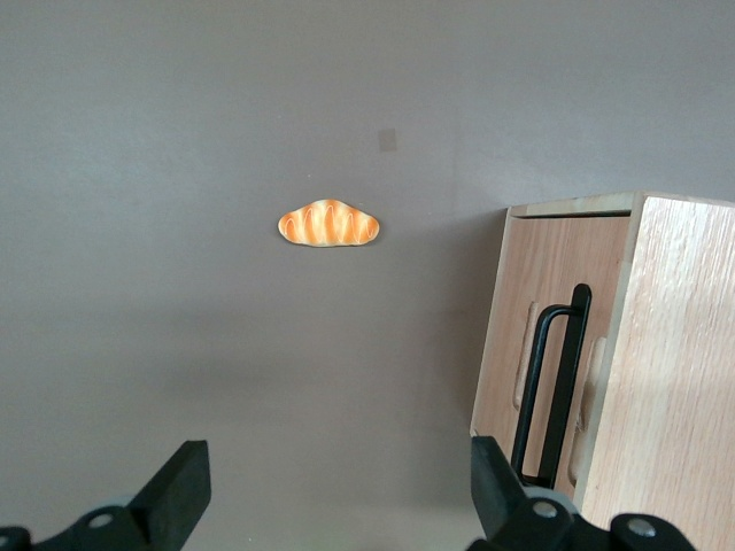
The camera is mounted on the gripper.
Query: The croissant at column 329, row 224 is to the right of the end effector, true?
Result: no
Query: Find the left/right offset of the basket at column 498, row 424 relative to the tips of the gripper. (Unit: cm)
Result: I can't find the basket in this picture.
